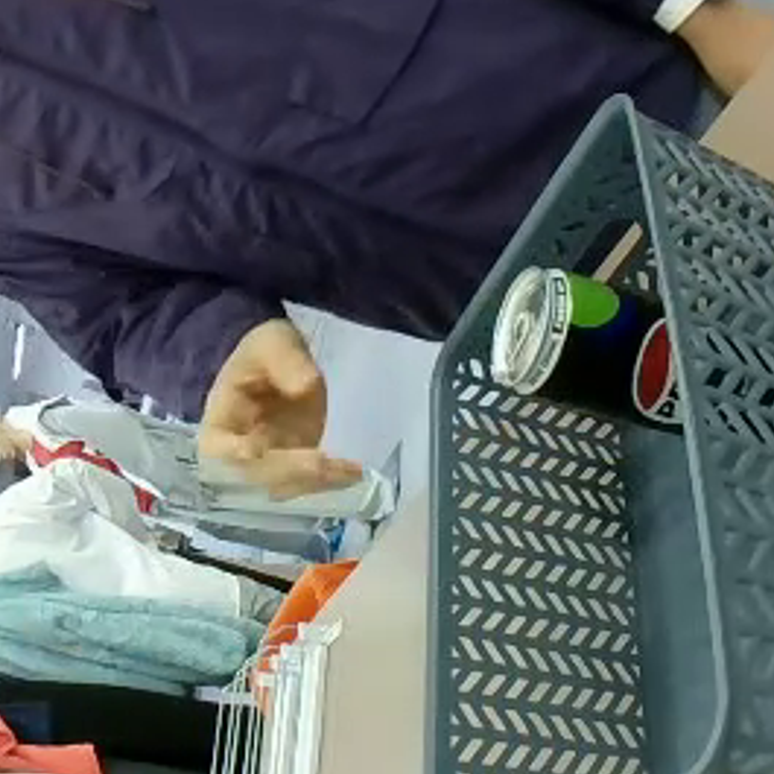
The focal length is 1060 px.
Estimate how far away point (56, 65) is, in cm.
63.3
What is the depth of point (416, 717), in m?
0.892
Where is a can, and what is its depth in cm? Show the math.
Pixel: (579, 343)
Endpoints: (580, 406), (612, 287)
Span in the image = √((612 − 580)² + (406 − 287)²) = 123 px
True span ≈ 6.5 cm
Distance from the camera = focal length × true span / span in the image = 1060 × 6.5 / 123 = 56.0 cm
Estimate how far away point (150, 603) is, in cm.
188.7
